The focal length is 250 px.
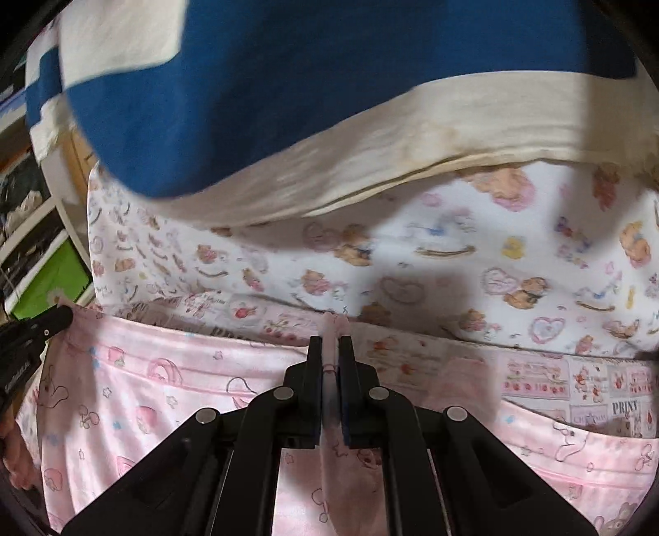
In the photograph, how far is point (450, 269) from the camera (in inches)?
5.97

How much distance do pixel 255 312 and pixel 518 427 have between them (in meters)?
0.212

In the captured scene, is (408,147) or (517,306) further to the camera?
(517,306)

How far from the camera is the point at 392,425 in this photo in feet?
0.211

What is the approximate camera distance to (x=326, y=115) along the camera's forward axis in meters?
0.070

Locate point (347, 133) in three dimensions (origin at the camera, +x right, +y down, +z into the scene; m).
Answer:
(0.006, -0.052, 0.080)

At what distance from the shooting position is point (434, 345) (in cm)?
15.8

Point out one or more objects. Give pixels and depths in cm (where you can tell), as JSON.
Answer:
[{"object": "white bear-print cloth", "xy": [411, 256], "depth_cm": 15.9}, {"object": "pink pants", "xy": [173, 396], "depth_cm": 13.7}, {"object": "patchwork-print cloth", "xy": [576, 384]}]

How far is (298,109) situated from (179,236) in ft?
0.780

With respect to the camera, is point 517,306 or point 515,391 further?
point 517,306

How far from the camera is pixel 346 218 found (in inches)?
6.25

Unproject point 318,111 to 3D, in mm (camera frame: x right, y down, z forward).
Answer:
(-4, -53, 68)

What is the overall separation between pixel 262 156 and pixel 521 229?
13.0 cm

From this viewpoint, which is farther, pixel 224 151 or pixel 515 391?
pixel 515 391

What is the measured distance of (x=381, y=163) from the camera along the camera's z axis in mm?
96

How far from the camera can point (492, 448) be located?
0.049m

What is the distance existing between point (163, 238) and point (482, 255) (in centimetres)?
32.8

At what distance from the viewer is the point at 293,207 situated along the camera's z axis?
0.101 m
